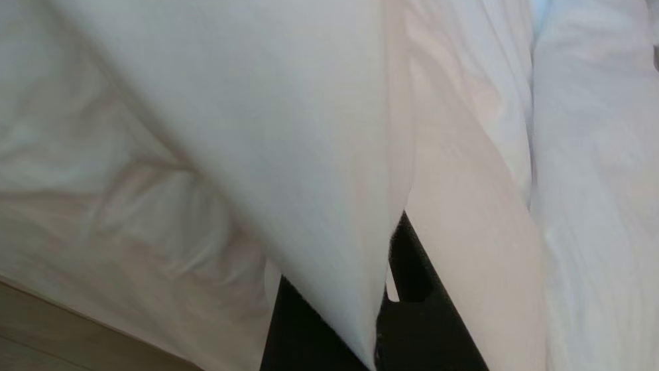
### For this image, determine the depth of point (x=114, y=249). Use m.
0.290 m.

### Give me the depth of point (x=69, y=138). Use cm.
25.2 cm.

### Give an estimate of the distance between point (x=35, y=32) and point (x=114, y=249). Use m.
0.143 m.

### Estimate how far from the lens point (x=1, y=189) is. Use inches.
10.0 in.

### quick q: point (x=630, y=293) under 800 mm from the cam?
Yep.

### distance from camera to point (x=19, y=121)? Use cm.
23.9 cm.

